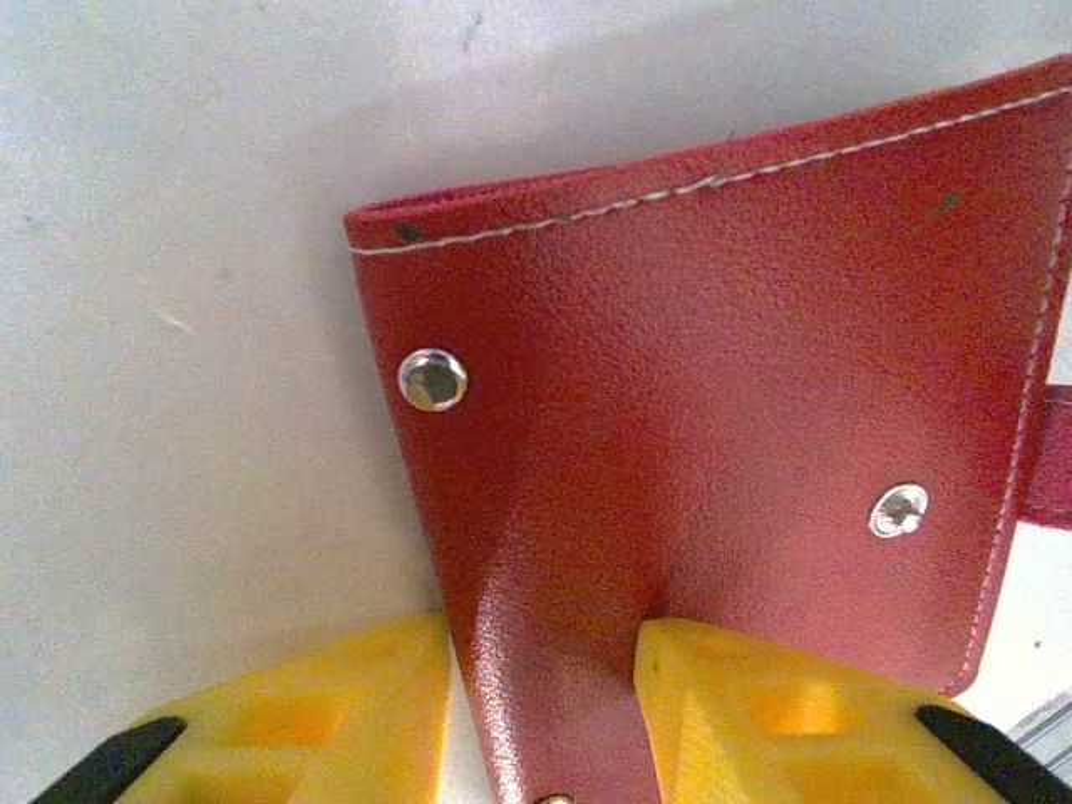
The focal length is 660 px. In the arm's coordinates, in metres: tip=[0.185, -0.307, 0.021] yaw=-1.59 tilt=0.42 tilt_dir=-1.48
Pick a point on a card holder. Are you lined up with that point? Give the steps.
Card holder: at (721, 371)
Spot straight below the gripper: (547, 646)
Gap right in the picture ~ 0.018 m
Gap up in the picture ~ 0.042 m
Picture right, in the arm's axes = (cos(yaw), sin(yaw)) = (cos(-1.59), sin(-1.59)) = (-0.019, -1.000)
Picture up, in the arm's axes = (-sin(yaw), cos(yaw)) = (1.000, -0.019)
Move = gap right * picture right + gap up * picture up = 0.018 * (-0.019, -1.000) + 0.042 * (1.000, -0.019) = (0.042, -0.019) m
Goal = tip + move = (0.185, -0.307) + (0.042, -0.019) = (0.227, -0.326) m
Distance to move = sqrt(0.042**2 + (-0.019)**2) = 0.046 m
Lined up (within 0.02 m)? 0.046 >= 0.02, so no
